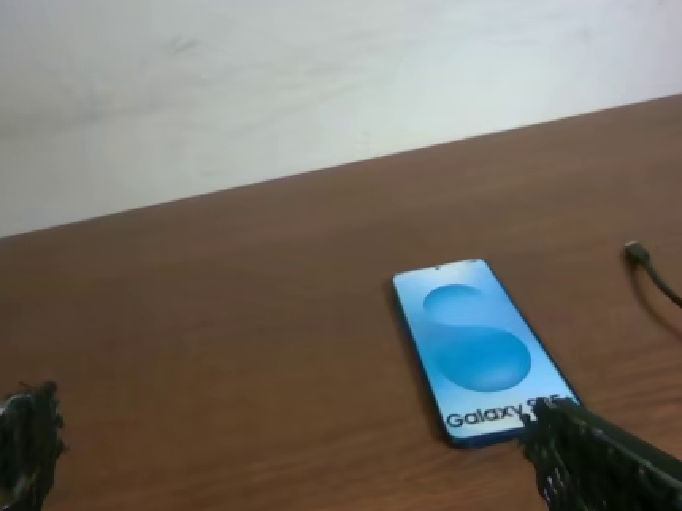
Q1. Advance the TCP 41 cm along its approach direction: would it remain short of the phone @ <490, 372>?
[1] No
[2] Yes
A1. [1] No

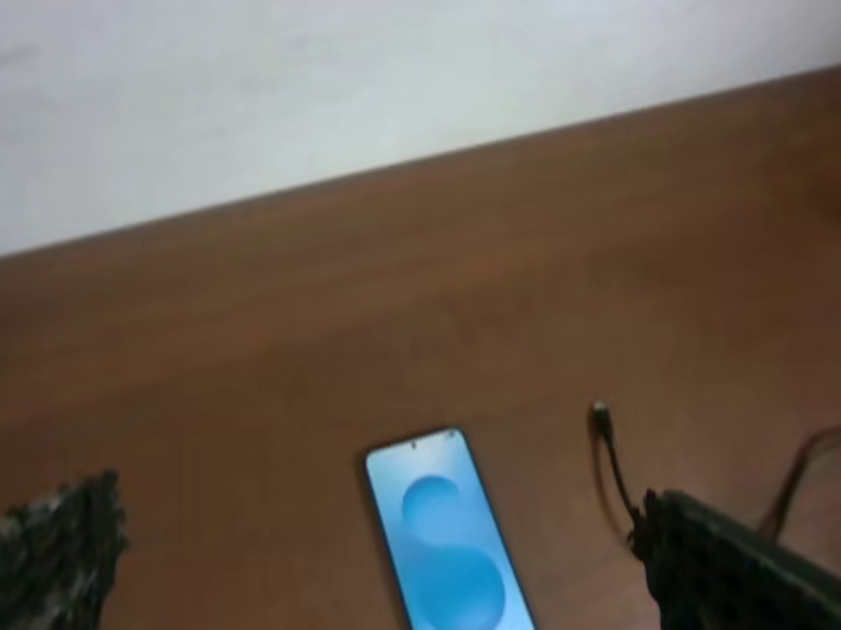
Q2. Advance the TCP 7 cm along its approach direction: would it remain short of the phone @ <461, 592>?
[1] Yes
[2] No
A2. [1] Yes

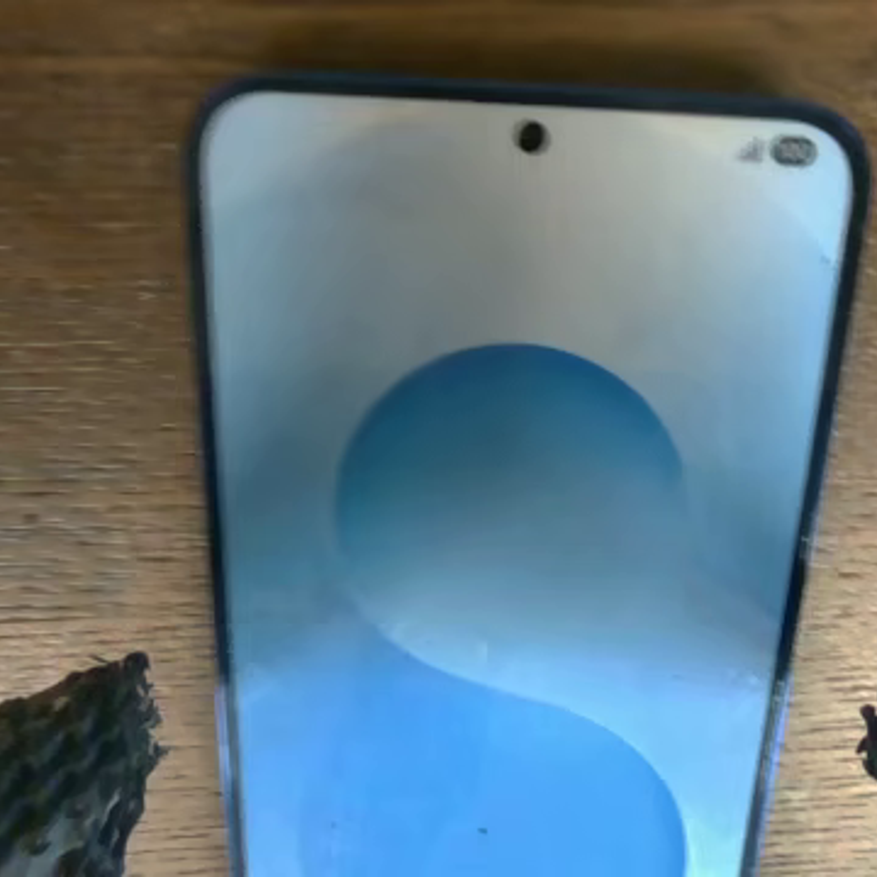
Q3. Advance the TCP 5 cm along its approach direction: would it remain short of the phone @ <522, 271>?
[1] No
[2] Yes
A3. [1] No

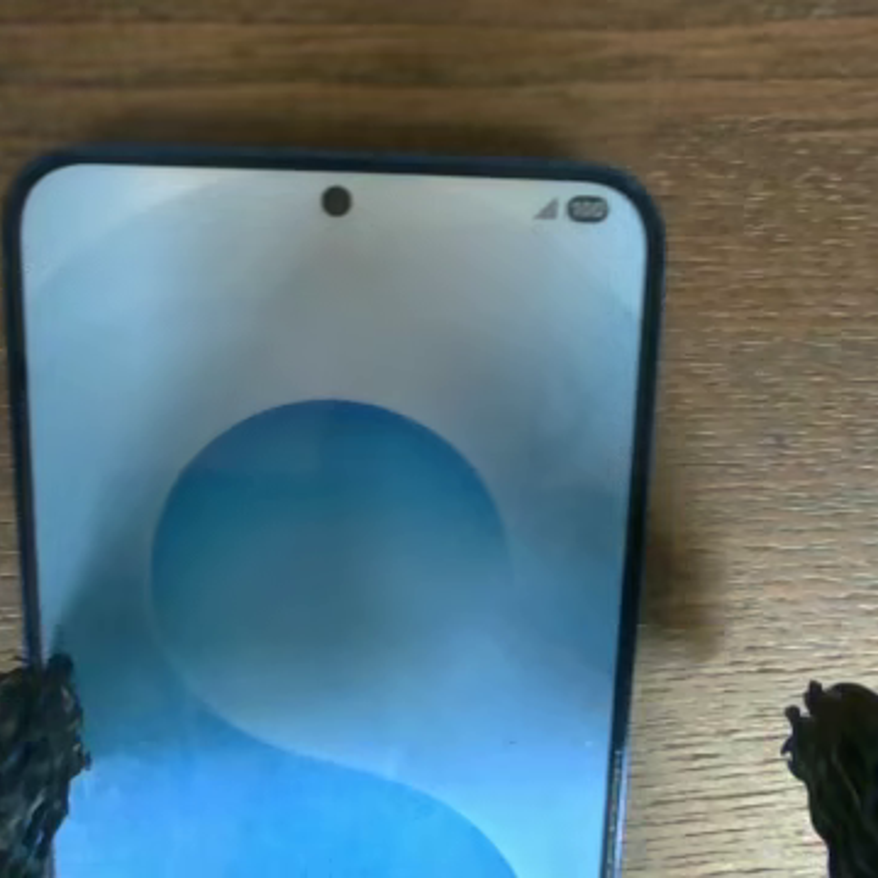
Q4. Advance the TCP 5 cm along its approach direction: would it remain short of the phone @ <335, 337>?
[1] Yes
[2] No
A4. [2] No

